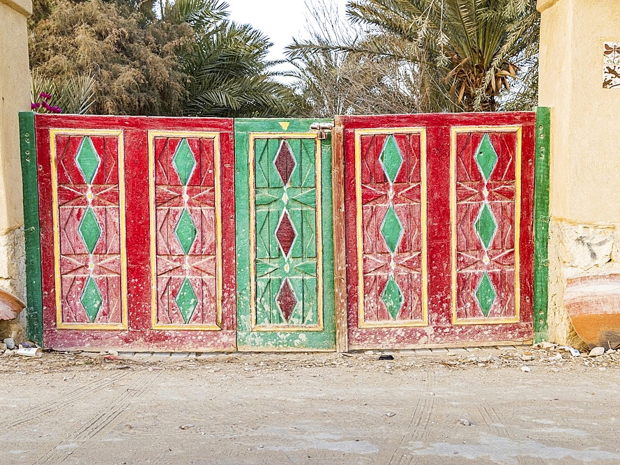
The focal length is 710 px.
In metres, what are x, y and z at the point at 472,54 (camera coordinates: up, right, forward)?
(2.72, 2.48, 10.84)

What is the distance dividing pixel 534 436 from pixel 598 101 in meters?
2.65

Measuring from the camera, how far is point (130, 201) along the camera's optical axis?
535cm

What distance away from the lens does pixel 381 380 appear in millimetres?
4730

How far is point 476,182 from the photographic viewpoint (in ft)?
17.9

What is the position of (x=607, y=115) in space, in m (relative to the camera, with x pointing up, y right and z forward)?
(0.85, 2.15, 5.14)

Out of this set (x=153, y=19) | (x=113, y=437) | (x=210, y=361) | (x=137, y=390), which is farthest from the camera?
(x=153, y=19)

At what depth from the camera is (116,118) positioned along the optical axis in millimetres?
5318

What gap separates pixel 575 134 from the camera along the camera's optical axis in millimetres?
5151

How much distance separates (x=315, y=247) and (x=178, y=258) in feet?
3.47

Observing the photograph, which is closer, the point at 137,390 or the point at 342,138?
the point at 137,390

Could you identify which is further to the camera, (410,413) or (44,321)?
(44,321)

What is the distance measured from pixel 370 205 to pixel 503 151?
1104 mm

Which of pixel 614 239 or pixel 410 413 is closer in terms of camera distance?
pixel 410 413

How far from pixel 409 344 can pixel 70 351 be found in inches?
103

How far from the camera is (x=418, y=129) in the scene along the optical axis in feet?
17.7

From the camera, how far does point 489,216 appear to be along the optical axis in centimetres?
548

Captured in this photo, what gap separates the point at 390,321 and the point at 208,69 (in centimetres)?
1032

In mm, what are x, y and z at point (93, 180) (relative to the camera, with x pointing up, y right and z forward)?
(390, -1640, 5340)

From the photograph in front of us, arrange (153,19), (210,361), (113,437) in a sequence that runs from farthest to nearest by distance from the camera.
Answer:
(153,19) > (210,361) > (113,437)

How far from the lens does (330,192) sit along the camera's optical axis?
541 centimetres

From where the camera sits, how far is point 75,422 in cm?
384

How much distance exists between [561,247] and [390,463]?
8.74 ft
